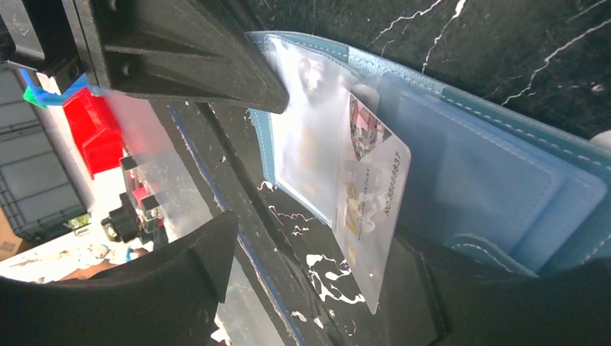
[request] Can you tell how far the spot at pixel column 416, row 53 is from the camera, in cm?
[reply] 10.6 centimetres.
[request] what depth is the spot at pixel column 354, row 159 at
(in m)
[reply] 0.128 metres.
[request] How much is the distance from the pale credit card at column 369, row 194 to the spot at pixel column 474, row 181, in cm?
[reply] 3.7 centimetres.
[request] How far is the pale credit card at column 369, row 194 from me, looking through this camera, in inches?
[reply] 4.7 inches.
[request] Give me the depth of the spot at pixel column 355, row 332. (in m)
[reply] 0.222 metres.
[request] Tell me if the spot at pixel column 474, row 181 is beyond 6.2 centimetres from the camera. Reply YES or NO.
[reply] YES.
